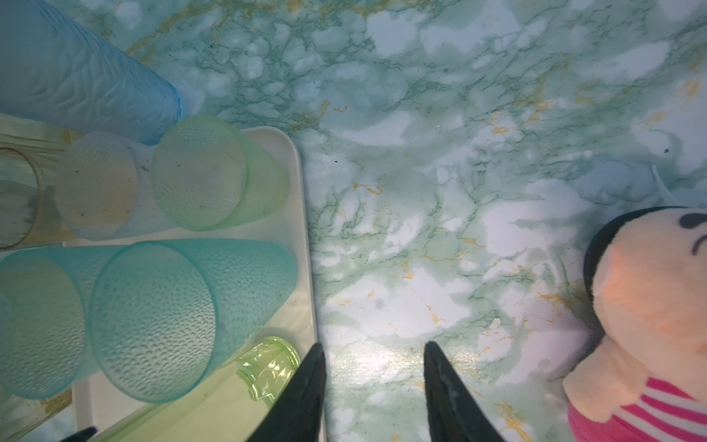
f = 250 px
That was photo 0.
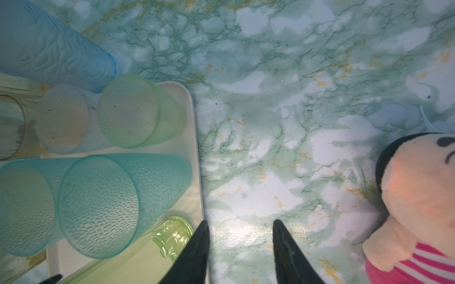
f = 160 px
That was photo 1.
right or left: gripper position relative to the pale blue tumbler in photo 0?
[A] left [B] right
B
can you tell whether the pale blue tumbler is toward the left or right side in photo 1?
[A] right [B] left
B
